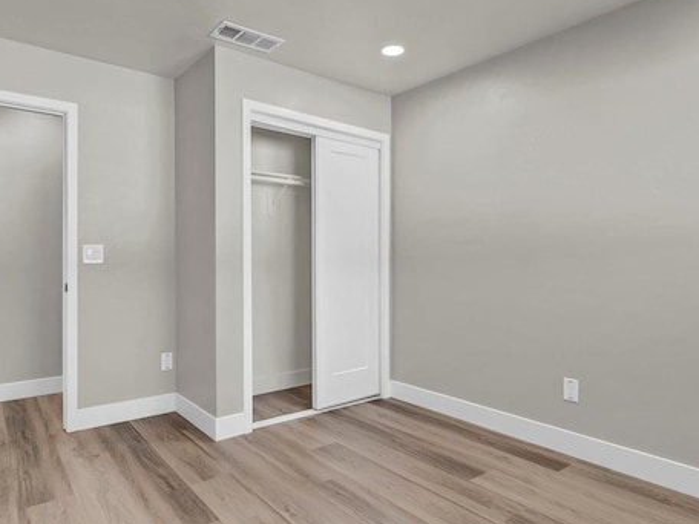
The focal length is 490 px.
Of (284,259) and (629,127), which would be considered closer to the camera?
(629,127)

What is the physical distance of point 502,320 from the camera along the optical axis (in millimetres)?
3269

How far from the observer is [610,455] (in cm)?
275

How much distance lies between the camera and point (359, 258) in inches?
154

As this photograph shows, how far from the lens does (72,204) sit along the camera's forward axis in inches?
122

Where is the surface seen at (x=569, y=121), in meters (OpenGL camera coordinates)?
(1.27, 0.81, -2.94)

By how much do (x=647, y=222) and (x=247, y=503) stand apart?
95.3 inches

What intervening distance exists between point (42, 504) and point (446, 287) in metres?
2.71

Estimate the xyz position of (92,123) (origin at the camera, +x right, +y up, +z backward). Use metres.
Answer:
(-1.72, 0.93, -3.18)

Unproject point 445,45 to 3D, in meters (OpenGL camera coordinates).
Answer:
(0.59, 1.35, -3.09)

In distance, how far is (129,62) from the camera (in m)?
3.22

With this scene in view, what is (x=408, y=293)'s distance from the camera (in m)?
3.93

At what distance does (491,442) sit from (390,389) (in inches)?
43.2

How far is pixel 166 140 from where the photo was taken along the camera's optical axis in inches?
139

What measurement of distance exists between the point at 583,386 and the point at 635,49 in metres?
1.83

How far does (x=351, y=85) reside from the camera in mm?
3763

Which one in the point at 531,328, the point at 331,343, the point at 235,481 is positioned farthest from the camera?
the point at 331,343

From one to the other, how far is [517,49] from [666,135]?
3.51ft

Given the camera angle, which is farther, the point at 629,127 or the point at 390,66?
the point at 390,66

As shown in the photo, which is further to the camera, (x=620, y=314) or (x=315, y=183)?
(x=315, y=183)

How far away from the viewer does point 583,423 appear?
2.87 meters

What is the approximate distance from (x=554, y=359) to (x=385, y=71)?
7.23 ft

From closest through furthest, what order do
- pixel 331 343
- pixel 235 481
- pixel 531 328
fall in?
pixel 235 481, pixel 531 328, pixel 331 343
